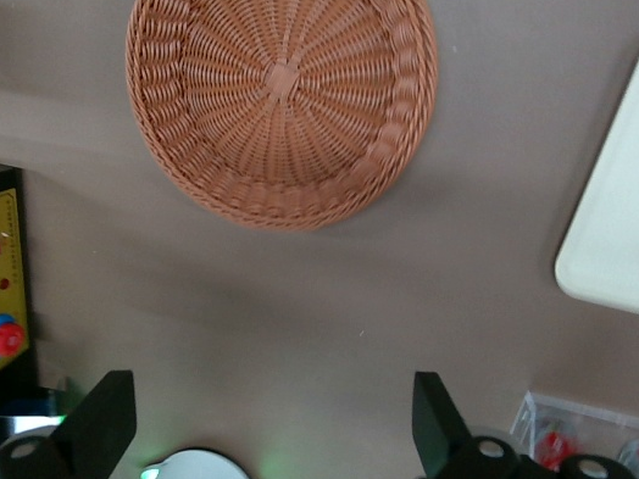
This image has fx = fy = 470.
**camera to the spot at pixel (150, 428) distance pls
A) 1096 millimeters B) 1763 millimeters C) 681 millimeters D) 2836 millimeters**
C) 681 millimeters

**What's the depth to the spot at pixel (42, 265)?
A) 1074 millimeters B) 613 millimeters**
B) 613 millimeters

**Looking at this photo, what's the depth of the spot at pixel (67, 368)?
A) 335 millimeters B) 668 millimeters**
B) 668 millimeters

